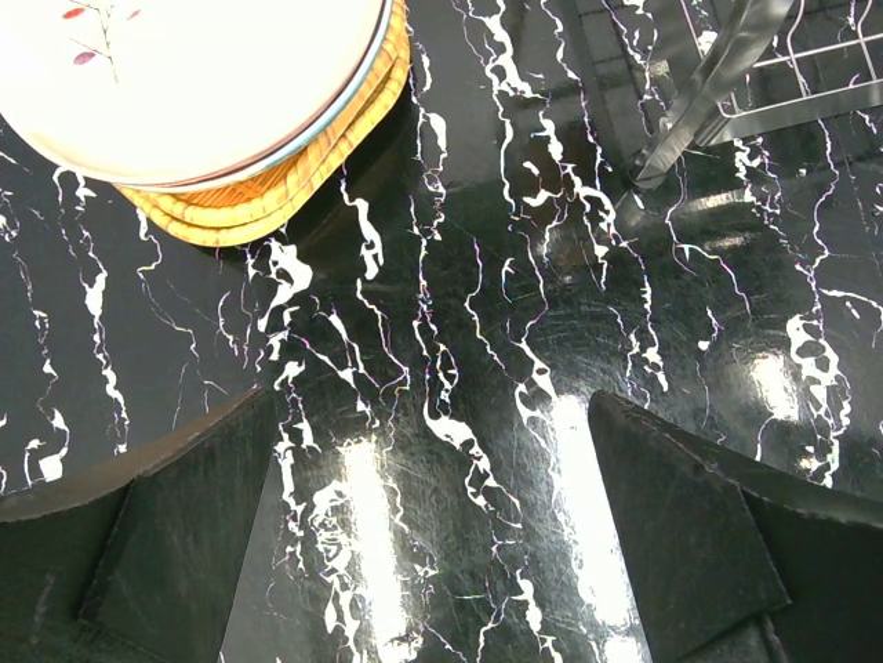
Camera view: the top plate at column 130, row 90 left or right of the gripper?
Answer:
The top plate at column 130, row 90? left.
